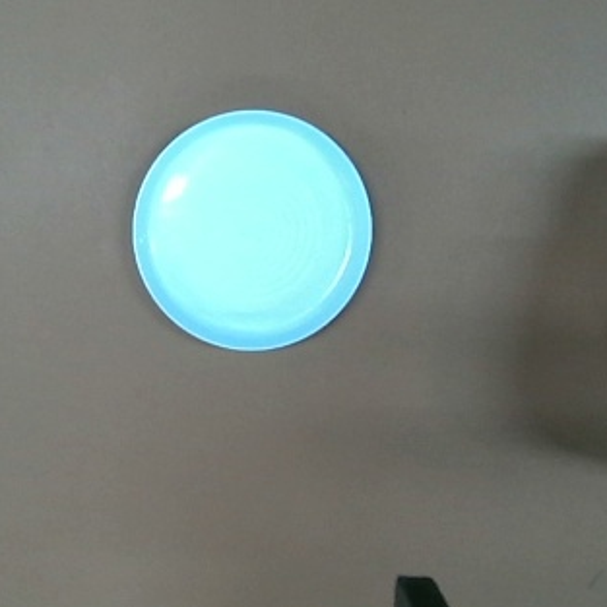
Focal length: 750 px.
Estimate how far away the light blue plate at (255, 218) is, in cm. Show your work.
Actual size ~ 18.6 cm
Edge pixels: (253, 111), (253, 350)
Apparent size = 350 - 111 = 239 px
Distance = focal length * actual size / apparent size = 750 * 18.6 / 239 = 58.4 cm
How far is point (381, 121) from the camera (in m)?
0.589
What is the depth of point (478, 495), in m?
0.630
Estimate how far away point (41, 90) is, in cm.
59.5
